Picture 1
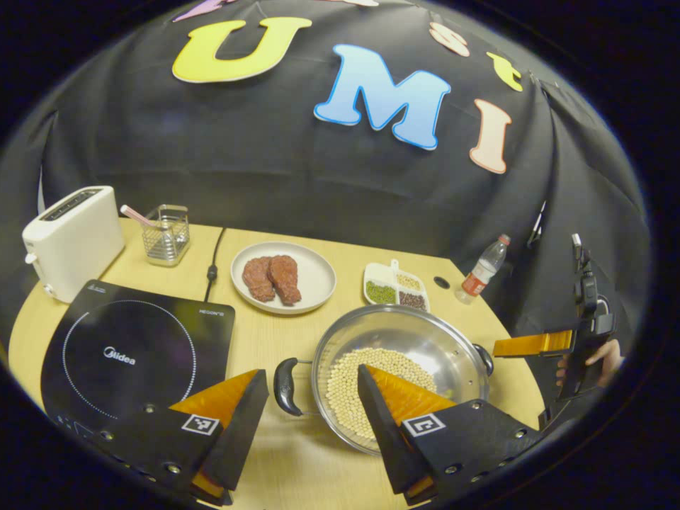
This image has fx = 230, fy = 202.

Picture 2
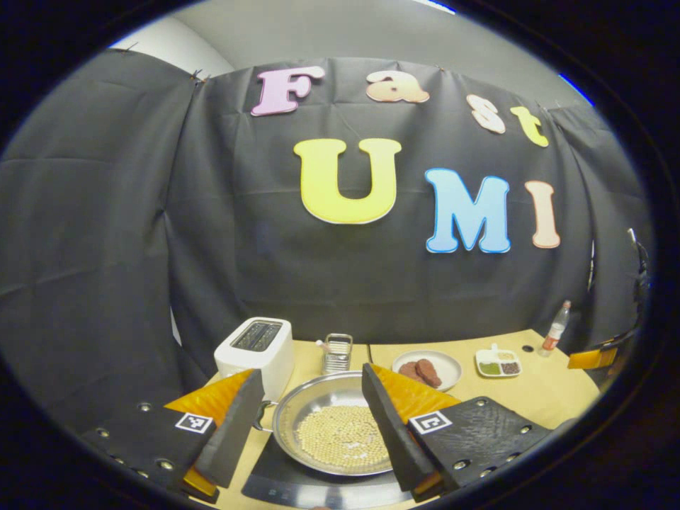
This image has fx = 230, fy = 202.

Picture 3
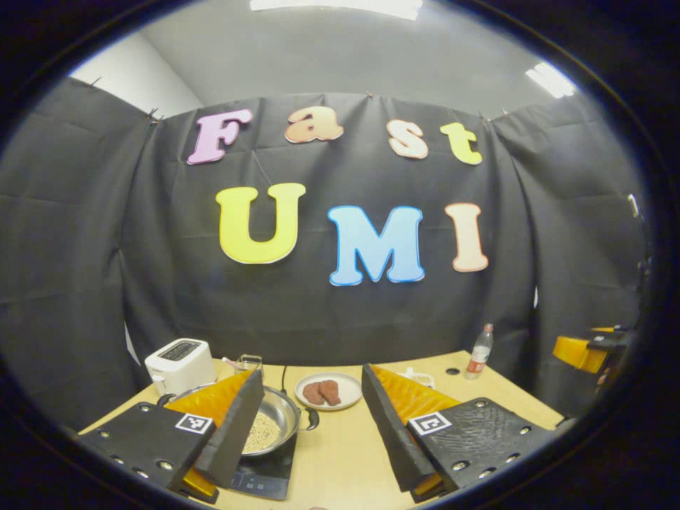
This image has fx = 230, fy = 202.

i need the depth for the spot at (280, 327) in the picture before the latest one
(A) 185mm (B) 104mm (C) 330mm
C
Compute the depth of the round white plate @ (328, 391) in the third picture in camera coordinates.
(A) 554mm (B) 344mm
B
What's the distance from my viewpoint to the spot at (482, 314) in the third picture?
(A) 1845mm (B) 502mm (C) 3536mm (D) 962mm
B
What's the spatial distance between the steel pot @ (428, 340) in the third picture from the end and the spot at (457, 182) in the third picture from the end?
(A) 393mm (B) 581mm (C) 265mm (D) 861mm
B
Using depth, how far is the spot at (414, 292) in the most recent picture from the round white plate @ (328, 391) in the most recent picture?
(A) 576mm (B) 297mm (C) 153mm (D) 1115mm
B
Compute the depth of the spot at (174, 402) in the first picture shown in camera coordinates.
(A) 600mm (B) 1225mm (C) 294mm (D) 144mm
D
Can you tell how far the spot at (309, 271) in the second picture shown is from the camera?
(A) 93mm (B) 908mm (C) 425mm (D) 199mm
C
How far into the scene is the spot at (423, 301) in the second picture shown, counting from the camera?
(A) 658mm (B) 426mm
B
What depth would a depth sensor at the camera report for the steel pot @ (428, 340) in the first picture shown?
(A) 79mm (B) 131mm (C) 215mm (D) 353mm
D
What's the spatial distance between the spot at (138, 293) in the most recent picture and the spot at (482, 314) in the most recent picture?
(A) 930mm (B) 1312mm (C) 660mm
A
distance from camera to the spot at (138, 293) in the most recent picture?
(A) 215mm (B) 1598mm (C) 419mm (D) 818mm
C
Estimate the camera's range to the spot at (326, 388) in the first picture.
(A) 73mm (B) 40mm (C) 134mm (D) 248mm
D
